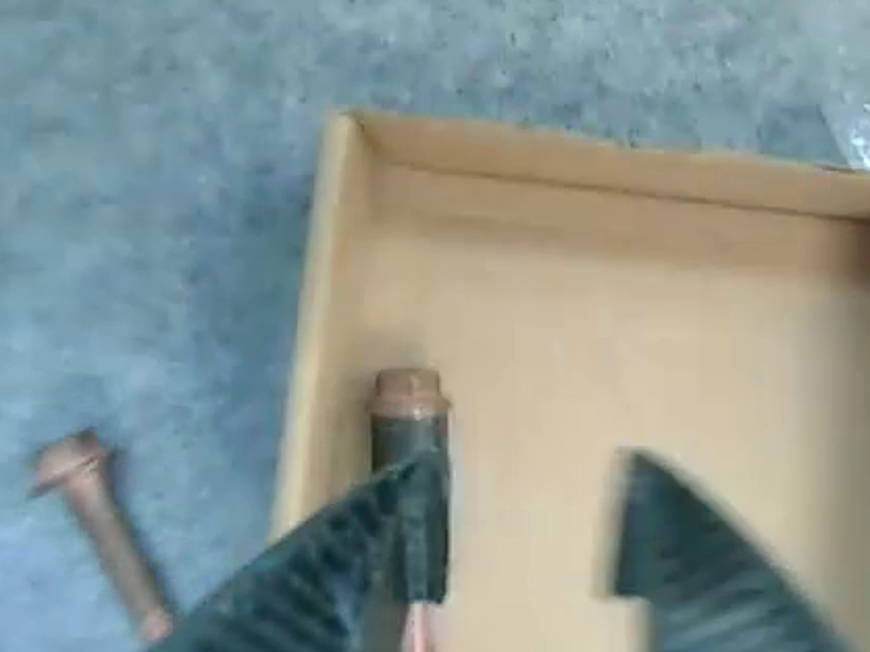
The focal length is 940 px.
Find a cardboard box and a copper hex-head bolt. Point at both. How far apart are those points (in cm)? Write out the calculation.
Cardboard box: at (833, 340), depth ≈ 23.7 cm
Copper hex-head bolt: at (69, 465), depth ≈ 20.7 cm
Difference across the image ≈ 18.0 cm
Depth difference = 23.7 - 20.7 = 3.0 cm
Straight-line distance = sqrt(difference across the image^2 + depth difference^2) = sqrt(18.0^2 + 3.0^2) = 18.2 cm
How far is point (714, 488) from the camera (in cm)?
23.4
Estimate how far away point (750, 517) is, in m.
0.23
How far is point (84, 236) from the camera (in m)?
0.22
